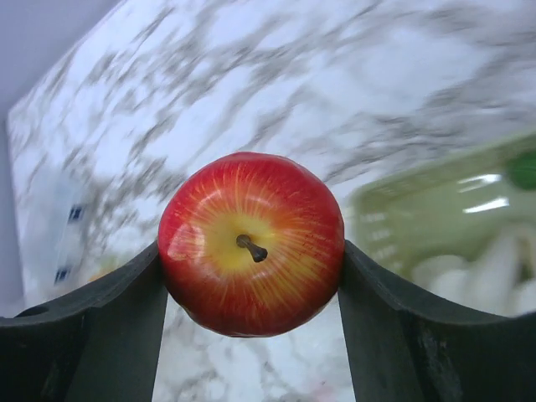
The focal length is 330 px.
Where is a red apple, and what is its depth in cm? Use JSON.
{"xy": [252, 229], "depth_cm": 11.3}
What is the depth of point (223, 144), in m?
0.423
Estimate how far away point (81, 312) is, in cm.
7.0
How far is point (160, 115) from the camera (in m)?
0.488
